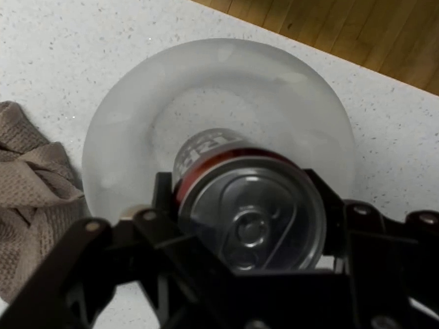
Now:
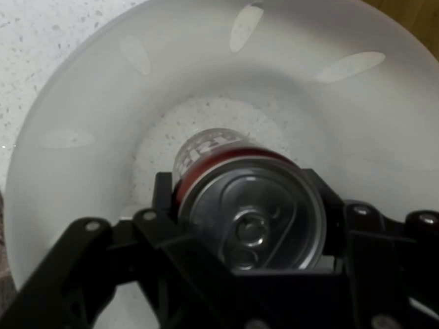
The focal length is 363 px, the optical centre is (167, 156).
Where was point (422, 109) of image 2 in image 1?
[328, 109]
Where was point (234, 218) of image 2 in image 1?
moved
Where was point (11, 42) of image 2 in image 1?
[71, 47]
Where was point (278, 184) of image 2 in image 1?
moved
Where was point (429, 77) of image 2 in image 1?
[328, 92]
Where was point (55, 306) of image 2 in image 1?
on the gripper
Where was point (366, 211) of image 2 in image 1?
on the gripper
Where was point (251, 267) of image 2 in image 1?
moved
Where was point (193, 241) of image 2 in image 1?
on the gripper
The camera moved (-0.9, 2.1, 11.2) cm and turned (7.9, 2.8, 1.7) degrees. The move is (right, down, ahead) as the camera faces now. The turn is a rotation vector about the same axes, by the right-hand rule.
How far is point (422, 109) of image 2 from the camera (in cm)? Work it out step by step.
Same point in image 1: (328, 109)
Lens distortion: small
Corrected for the turn = (328, 109) rotated by (-7.9, -2.8, -1.7) degrees = (305, 155)
Shift in x = 305 - 422 = -117 px
Pixels from centre = 305 - 167 = 138 px
Depth = (focal length × move right - pixels from centre × move ahead) / shift = (363 × (-0.9) - 138 × 11.2) / (-117) = (-326.7 - 1545.6) / (-117) = -1872.3 / (-117) = 16.0 cm
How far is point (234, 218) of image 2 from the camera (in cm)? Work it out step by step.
Same point in image 1: it moved, so can't triangulate
Depth ≈ 14.2 cm
